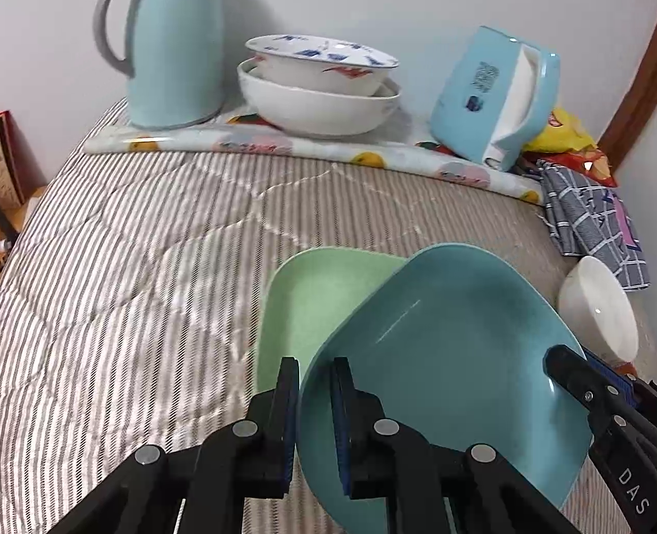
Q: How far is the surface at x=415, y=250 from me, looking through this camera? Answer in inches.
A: Approximately 11.0 in.
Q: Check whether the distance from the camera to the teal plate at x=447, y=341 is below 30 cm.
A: Yes.
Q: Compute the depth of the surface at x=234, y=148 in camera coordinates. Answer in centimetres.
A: Approximately 30.3 cm.
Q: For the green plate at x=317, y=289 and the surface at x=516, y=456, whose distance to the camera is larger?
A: The green plate at x=317, y=289.
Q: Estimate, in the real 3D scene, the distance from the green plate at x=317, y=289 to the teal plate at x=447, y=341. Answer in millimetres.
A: Approximately 103 mm.
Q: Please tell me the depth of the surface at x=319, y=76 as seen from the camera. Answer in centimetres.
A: Approximately 26.9 cm.
